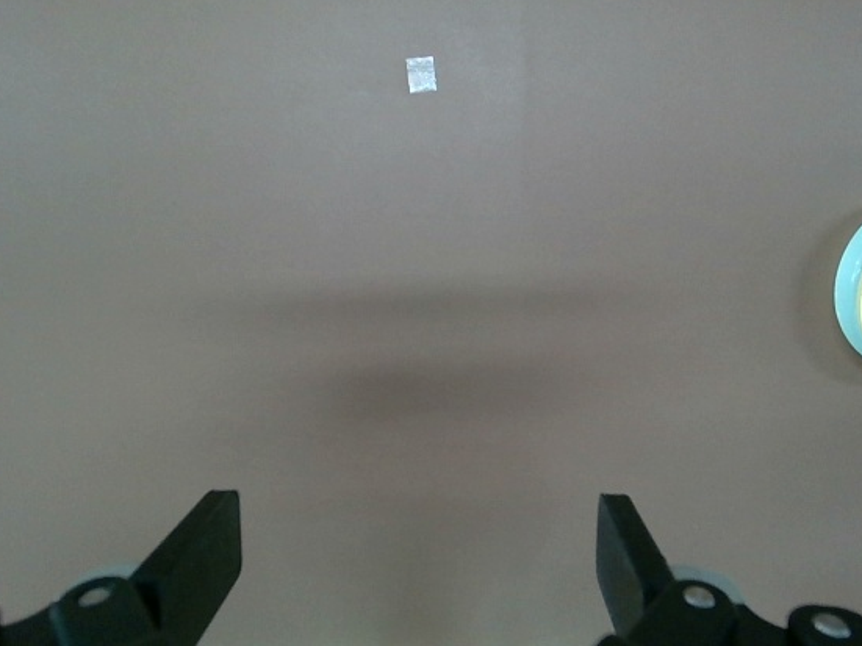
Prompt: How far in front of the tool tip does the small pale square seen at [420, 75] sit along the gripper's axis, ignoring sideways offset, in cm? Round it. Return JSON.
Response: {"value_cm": 39}

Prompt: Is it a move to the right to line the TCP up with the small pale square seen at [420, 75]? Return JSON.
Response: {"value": false}

